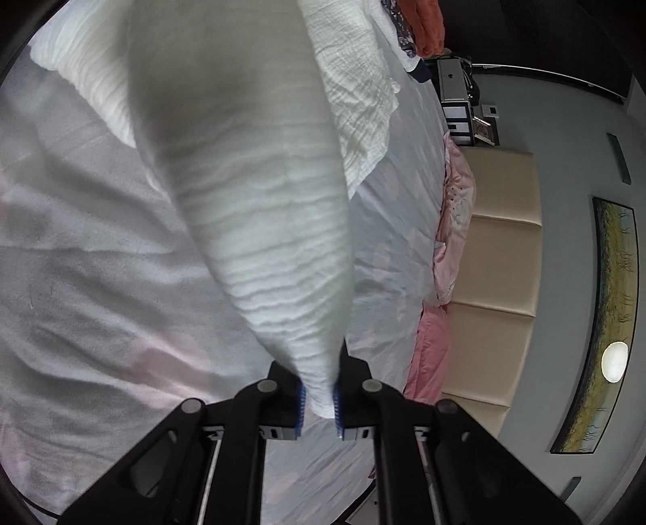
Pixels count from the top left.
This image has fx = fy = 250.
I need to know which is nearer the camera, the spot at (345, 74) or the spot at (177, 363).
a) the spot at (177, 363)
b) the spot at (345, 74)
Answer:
a
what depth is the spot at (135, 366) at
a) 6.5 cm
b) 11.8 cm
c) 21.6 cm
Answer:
b
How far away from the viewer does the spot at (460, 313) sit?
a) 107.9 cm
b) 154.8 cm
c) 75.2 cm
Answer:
a
